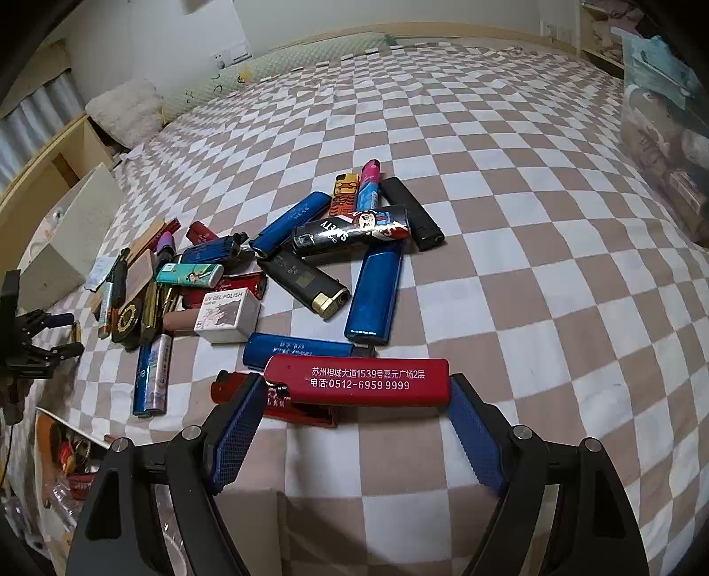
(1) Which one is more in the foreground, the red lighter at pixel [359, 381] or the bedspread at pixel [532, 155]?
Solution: Going with the red lighter.
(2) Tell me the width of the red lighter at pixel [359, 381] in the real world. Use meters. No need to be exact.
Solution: I'd estimate 0.02 meters.
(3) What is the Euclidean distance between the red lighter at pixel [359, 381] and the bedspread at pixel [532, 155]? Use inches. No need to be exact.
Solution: ~11 inches
